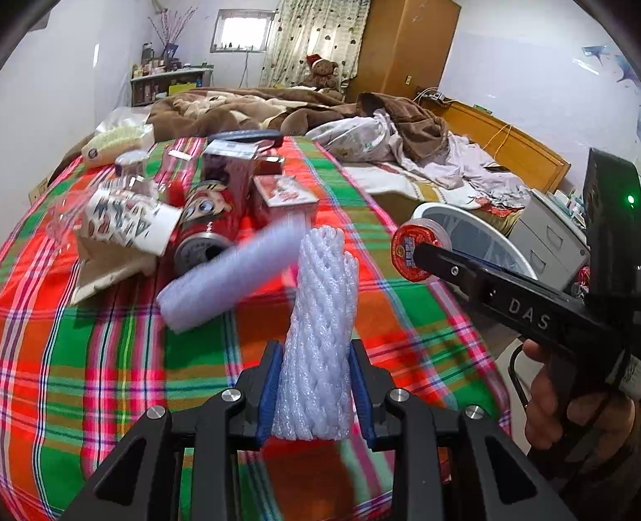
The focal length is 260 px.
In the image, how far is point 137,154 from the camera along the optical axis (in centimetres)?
22.6

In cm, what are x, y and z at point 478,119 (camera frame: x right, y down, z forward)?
(111.5, -102.7, 134.2)

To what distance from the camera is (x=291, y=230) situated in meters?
0.150

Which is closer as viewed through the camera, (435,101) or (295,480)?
(295,480)

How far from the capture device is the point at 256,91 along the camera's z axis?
1.337 metres

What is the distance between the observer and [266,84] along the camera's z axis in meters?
2.076

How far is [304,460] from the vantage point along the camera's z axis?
4.14 inches

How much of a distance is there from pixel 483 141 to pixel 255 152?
1752 millimetres

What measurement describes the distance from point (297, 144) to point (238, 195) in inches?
11.81

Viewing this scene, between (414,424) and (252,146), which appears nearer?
(414,424)

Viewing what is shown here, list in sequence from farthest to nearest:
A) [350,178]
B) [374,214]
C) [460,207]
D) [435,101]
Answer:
[435,101] > [460,207] > [350,178] > [374,214]

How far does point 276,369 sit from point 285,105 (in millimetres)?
1135

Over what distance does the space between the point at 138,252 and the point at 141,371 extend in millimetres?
82

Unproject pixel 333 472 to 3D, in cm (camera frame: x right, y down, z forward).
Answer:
(0.8, 11.3, 10.2)

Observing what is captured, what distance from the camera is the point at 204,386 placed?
0.126 meters

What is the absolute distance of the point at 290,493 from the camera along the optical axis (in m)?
0.088

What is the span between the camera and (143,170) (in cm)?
22.4

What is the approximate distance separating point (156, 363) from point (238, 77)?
2763mm

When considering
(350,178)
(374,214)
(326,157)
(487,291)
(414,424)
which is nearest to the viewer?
(414,424)

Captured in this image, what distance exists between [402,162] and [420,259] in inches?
34.65

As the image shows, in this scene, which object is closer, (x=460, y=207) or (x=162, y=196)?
(x=162, y=196)

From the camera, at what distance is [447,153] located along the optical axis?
102.5 cm

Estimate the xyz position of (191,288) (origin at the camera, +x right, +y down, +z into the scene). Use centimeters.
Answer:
(-7.6, 1.5, 13.6)
